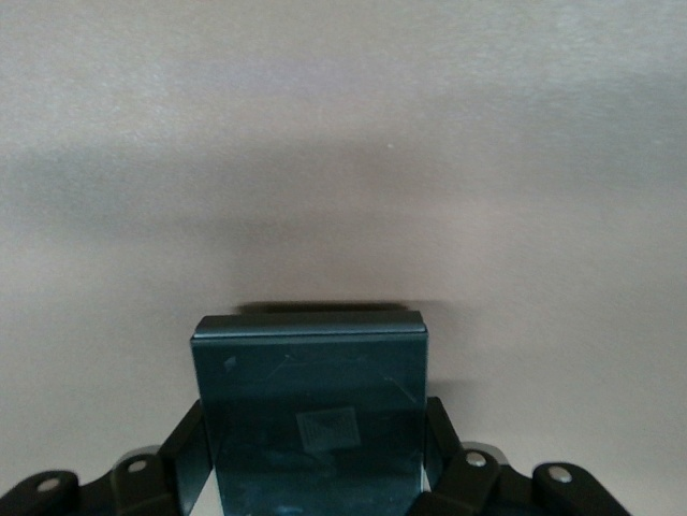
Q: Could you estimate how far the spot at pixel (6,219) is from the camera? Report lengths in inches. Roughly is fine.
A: About 6 inches.
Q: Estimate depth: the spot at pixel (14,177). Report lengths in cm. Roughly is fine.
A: About 14 centimeters.
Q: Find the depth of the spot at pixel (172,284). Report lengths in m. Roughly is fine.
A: About 0.14 meters.
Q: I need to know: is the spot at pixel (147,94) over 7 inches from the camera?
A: Nope.
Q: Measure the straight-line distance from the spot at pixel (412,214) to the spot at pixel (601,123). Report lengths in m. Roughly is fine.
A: About 0.06 meters.
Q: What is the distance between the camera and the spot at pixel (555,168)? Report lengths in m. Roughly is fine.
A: About 0.12 meters.
